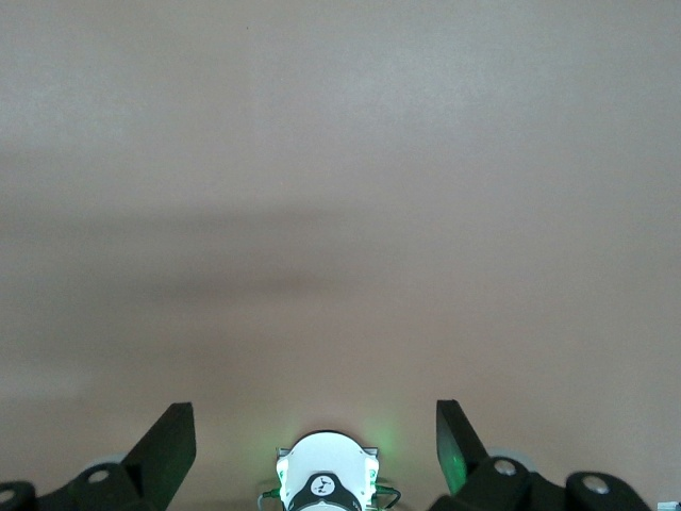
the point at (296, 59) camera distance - 22.8 inches
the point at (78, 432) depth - 30.3 inches
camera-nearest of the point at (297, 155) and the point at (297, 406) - the point at (297, 155)
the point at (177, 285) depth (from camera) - 26.8 inches
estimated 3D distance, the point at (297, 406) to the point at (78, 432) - 16.6 inches
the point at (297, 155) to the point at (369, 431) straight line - 20.1 inches
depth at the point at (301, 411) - 29.6 inches
